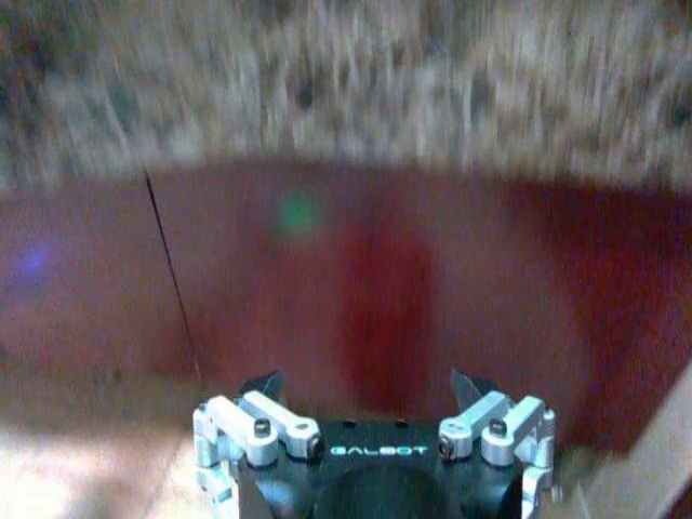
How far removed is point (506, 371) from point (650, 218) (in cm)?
22.9

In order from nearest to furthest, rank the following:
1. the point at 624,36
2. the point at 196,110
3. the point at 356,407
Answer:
1. the point at 624,36
2. the point at 196,110
3. the point at 356,407

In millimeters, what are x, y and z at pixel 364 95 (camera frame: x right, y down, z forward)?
(17, -129, 356)

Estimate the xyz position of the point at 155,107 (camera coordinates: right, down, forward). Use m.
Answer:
(-0.200, -0.124, 0.366)

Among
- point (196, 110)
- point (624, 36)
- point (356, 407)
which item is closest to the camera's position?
point (624, 36)

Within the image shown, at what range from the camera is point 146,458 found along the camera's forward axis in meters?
0.76

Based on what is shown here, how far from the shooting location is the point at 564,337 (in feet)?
1.56

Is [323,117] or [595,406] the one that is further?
[595,406]

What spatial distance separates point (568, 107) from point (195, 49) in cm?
36.5

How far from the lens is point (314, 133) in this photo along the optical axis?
0.38 m

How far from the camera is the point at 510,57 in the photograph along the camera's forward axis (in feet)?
1.07

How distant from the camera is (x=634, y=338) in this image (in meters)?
0.46

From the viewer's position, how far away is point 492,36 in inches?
12.63

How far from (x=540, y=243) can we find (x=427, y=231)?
0.13 meters

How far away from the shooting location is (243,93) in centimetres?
36.6

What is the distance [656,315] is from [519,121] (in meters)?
0.28

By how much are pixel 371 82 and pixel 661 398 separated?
1.737ft

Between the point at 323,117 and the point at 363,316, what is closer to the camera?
the point at 323,117

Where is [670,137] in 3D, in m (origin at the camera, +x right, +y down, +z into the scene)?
(0.308, -0.092, 0.333)

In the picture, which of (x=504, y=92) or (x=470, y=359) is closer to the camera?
(x=504, y=92)

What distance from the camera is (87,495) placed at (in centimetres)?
71.1

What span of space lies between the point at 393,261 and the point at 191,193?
0.28 meters

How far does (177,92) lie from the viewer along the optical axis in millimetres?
362
